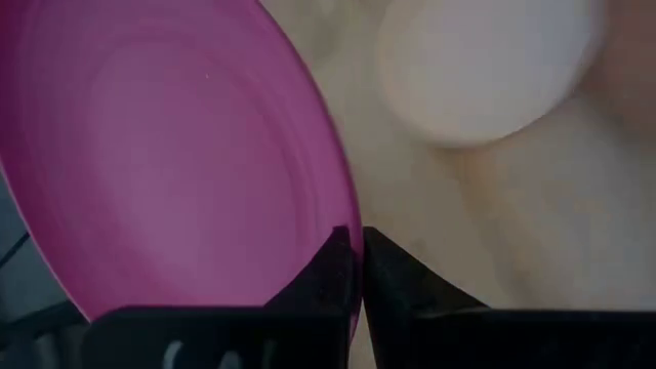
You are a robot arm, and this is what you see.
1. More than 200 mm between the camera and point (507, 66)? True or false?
True
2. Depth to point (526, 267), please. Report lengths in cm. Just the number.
30.6
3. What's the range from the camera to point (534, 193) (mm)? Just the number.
300
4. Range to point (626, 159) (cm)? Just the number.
26.6
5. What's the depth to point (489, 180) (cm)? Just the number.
31.8
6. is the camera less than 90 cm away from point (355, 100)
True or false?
True
